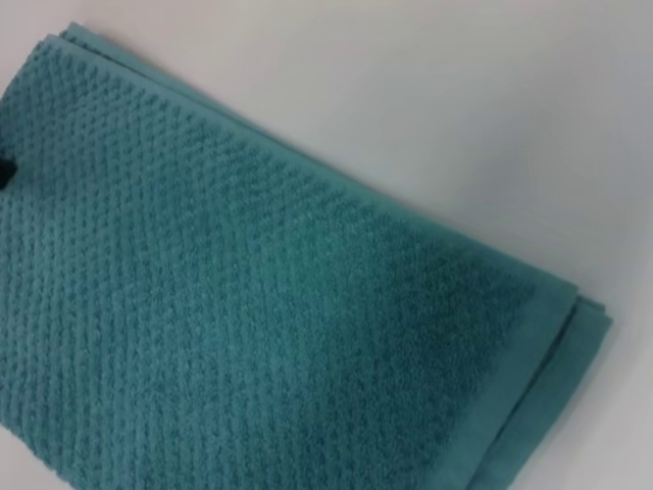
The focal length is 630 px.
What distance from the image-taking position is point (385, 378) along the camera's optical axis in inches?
9.76

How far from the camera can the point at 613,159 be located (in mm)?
241

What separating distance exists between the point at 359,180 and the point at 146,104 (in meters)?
0.099

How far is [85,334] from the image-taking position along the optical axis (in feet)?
0.895

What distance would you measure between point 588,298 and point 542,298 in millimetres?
17

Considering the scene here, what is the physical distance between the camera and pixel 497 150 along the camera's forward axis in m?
0.249

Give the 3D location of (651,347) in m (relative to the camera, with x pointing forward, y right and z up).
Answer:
(0.235, 0.125, -0.040)

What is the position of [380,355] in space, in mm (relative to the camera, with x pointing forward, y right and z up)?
(248, 28, -46)

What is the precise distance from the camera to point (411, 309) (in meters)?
0.247

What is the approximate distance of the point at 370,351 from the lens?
249mm

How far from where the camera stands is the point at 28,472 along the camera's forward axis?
10.80 inches

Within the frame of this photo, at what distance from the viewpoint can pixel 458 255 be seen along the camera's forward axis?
0.246 m

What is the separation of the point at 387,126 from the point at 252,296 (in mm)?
89

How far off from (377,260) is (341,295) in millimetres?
20

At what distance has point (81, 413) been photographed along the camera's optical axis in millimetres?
269

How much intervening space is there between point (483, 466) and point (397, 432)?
0.109ft

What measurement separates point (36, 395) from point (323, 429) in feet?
0.412

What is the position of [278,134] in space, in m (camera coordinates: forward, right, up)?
(0.267, -0.013, 0.044)
